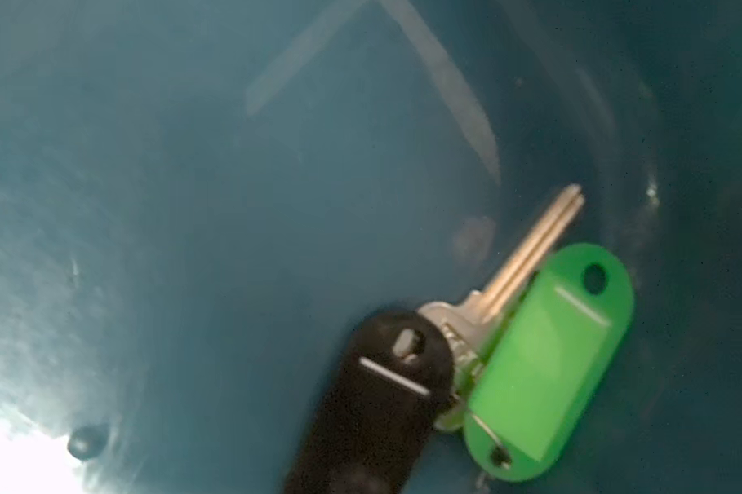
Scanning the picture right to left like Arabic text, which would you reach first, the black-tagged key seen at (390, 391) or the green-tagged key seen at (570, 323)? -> the green-tagged key
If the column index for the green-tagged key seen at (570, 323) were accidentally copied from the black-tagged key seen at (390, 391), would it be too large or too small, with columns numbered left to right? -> too small
